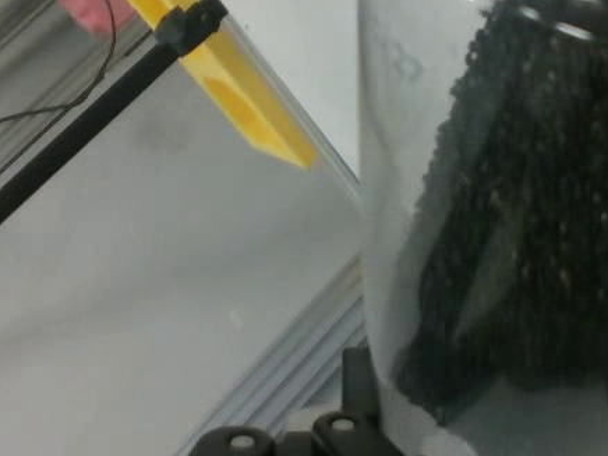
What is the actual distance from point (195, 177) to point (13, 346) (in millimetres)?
395

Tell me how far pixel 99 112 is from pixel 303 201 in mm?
571

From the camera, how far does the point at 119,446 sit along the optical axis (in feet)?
3.612

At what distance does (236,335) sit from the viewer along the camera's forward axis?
1.133 m

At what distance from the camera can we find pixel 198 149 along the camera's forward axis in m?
1.514

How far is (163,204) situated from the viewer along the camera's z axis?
144.4 cm

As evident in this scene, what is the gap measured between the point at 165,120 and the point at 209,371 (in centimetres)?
67.5

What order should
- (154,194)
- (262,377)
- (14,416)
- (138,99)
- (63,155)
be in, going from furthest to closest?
1. (138,99)
2. (154,194)
3. (14,416)
4. (262,377)
5. (63,155)

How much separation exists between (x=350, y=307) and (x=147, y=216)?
0.578 metres

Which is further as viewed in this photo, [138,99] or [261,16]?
[138,99]

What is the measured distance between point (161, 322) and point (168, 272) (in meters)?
0.101

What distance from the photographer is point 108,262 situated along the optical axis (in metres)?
1.403

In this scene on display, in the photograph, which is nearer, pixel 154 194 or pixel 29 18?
pixel 154 194

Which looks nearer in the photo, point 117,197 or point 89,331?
point 89,331

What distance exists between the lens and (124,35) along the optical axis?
7.370 feet

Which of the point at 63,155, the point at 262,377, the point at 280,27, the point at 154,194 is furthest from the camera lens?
the point at 154,194

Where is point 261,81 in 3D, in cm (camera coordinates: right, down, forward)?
(-4.5, -15.7, 90.8)

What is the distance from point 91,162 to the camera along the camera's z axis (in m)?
1.670

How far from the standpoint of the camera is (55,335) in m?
1.334

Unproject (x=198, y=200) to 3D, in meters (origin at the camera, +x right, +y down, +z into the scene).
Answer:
(-0.173, -0.046, 1.403)

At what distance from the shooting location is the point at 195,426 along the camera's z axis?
1.053 metres

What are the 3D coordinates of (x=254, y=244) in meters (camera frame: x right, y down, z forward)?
(-0.073, 0.025, 1.248)

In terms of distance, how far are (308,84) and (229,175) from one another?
73.4 centimetres
